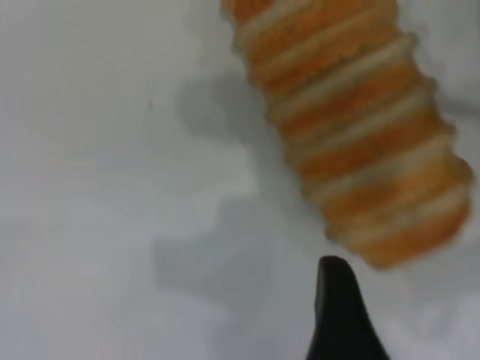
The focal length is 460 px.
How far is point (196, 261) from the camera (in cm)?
22.4
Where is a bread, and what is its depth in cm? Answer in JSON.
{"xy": [354, 114], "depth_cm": 17.1}
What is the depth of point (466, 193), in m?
0.18
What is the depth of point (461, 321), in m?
0.12
